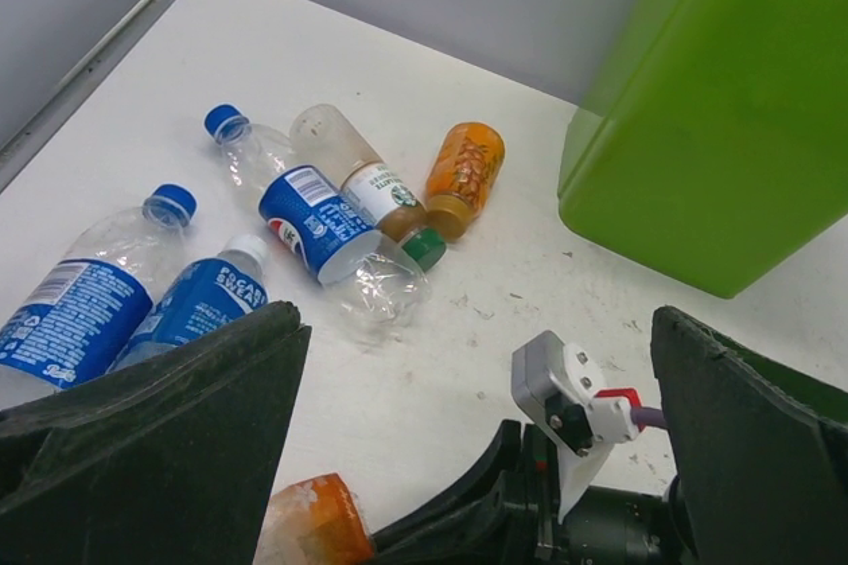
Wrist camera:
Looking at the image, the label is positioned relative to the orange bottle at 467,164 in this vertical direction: down.
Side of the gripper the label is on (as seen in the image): left
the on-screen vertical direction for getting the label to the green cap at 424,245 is up
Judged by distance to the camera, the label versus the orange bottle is closer.
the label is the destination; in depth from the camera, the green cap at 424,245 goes closer
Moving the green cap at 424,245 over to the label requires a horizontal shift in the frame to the left.
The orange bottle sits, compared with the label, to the right in the photo.
